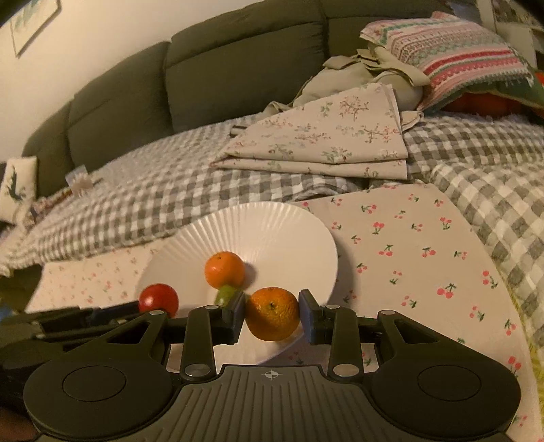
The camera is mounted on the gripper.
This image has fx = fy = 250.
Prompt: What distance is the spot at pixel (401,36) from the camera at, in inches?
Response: Around 14.3 inches.

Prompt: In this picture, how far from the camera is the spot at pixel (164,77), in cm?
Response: Around 76.6 centimetres.

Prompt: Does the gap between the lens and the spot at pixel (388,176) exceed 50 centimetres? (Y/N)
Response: N.

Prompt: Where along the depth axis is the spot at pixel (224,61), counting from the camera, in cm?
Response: Around 68.6 centimetres.

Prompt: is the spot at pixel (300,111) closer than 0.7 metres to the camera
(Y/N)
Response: Y.

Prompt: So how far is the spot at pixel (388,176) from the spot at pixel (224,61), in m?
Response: Around 0.703 metres.

